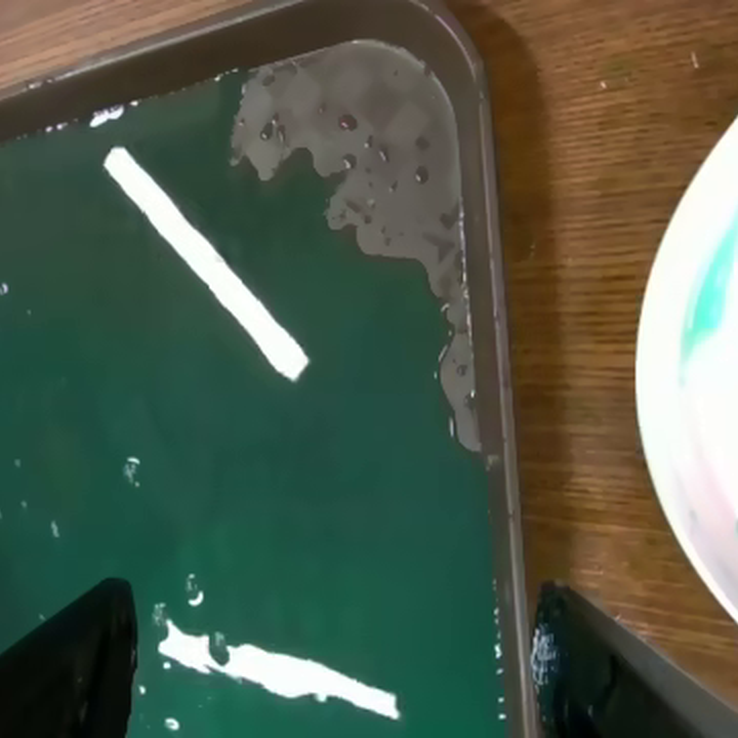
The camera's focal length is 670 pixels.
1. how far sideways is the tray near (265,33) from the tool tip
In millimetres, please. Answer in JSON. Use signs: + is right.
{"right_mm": -23}
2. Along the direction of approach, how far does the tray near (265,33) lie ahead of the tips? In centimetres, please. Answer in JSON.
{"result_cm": 16.7}
